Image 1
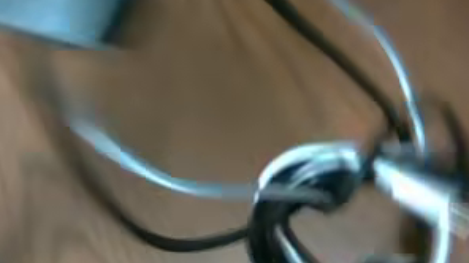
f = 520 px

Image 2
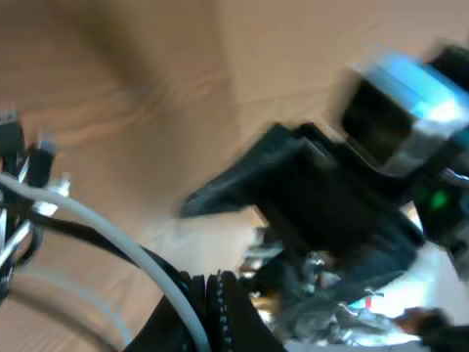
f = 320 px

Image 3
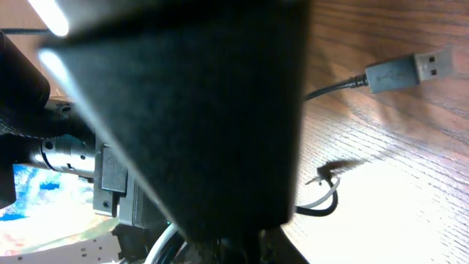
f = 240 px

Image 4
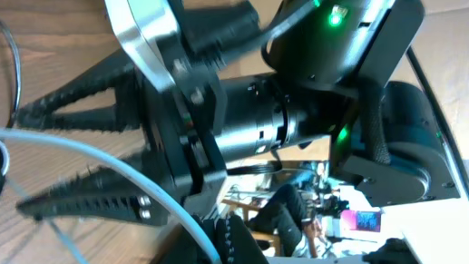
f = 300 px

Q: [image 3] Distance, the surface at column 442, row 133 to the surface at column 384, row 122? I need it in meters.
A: 0.038 metres
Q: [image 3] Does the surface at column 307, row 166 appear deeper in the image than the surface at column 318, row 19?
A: yes
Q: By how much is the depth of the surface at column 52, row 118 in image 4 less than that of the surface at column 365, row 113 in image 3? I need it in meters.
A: 0.029 metres
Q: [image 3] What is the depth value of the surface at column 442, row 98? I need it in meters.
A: 0.166 metres
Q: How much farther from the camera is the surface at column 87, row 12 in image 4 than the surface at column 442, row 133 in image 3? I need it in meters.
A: 0.221 metres
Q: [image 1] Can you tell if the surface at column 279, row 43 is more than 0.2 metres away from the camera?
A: yes
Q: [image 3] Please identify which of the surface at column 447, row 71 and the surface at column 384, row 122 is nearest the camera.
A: the surface at column 447, row 71
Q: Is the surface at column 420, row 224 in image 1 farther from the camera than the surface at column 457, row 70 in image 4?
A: no
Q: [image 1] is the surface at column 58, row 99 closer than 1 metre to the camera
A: yes
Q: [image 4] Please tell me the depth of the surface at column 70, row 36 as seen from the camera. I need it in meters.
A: 0.365 metres
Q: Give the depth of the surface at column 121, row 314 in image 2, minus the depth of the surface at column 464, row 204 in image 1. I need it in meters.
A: 0.114 metres
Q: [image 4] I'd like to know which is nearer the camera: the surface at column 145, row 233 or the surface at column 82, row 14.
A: the surface at column 82, row 14
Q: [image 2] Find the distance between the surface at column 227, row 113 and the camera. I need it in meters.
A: 0.867 metres
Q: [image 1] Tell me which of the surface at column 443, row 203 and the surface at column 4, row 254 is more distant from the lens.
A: the surface at column 4, row 254
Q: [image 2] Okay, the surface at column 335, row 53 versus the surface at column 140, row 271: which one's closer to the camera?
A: the surface at column 140, row 271
